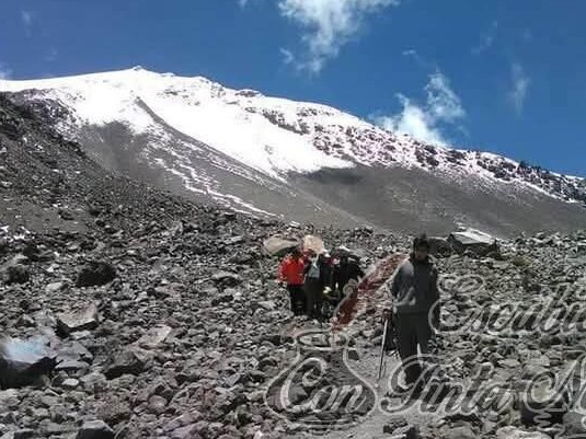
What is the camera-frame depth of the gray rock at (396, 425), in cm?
759.0
